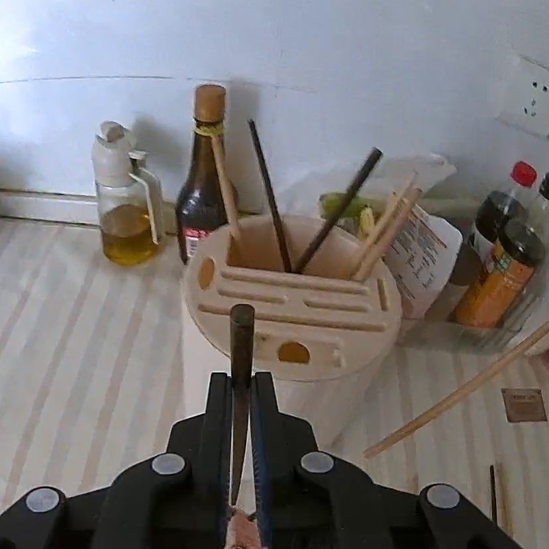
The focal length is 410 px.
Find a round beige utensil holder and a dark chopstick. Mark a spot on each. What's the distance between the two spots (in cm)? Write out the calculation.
Round beige utensil holder: pixel (327, 330), depth: about 23.7 cm
Dark chopstick: pixel (279, 229), depth: about 29.9 cm
Difference across the image: about 7.1 cm
Depth difference = 29.9 - 23.7 = 6.2 cm
Distance = sqrt(difference across the image^2 + depth difference^2) = sqrt(7.1^2 + 6.2^2) = 9.4 cm
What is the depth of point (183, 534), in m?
0.062
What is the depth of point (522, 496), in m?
0.332
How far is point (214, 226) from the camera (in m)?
0.472
